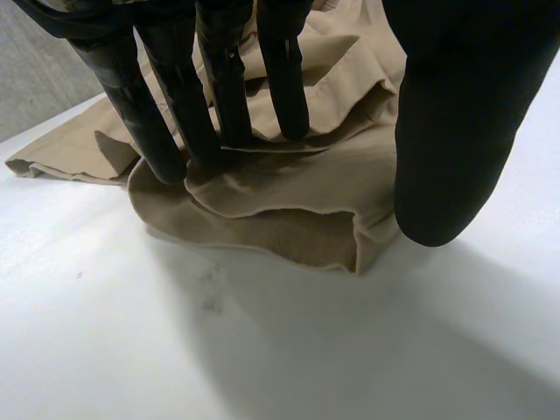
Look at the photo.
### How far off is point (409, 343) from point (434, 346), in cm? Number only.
0.7

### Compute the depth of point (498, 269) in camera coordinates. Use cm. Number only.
11.6

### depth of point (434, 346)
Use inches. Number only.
4.0

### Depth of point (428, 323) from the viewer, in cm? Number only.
10.7

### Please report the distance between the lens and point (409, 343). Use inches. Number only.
4.1

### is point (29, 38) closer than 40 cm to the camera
no

